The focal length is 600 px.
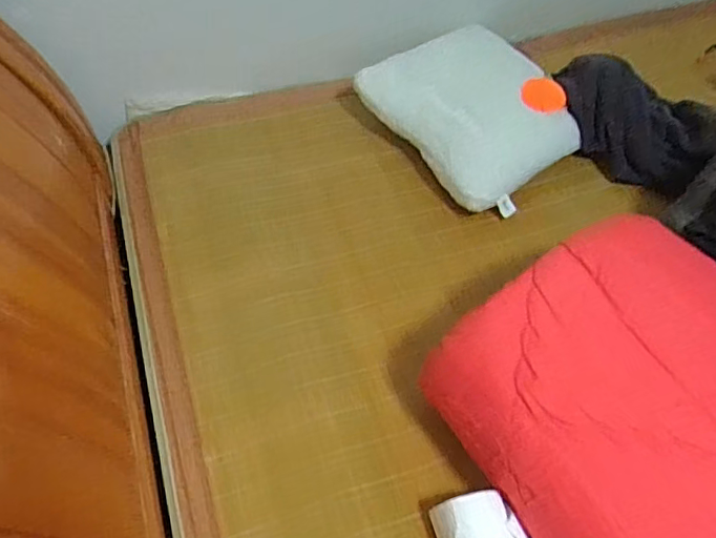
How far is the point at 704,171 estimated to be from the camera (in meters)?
0.880

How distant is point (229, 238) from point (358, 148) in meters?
0.301

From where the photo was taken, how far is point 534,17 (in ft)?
4.045

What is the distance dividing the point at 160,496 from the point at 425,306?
43.6 centimetres

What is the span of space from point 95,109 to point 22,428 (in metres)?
0.688

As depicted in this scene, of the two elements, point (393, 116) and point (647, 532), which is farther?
point (393, 116)

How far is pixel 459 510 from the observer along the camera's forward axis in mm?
650

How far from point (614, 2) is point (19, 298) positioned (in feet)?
4.074

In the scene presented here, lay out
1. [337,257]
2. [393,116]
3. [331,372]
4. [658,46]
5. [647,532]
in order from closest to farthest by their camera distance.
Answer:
1. [647,532]
2. [331,372]
3. [337,257]
4. [393,116]
5. [658,46]

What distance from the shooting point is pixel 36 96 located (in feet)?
2.761

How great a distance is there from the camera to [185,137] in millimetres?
1077

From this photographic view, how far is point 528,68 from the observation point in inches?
42.51

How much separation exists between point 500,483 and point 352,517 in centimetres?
17.8

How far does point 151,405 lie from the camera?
792mm

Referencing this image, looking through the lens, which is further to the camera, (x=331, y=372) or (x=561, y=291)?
(x=331, y=372)

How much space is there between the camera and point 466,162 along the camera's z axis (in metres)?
0.994

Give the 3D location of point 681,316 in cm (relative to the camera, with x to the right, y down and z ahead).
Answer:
(34.7, 5.1, 64.7)

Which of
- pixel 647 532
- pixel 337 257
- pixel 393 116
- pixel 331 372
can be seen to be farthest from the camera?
pixel 393 116

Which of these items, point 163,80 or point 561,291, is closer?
point 561,291

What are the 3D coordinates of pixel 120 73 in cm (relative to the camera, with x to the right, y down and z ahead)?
(-41.3, -34.0, 104.9)

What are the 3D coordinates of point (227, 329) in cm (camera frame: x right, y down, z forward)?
(-18.6, 8.6, 86.0)

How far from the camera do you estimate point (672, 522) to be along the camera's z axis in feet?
1.885

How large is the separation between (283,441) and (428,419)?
19.0cm
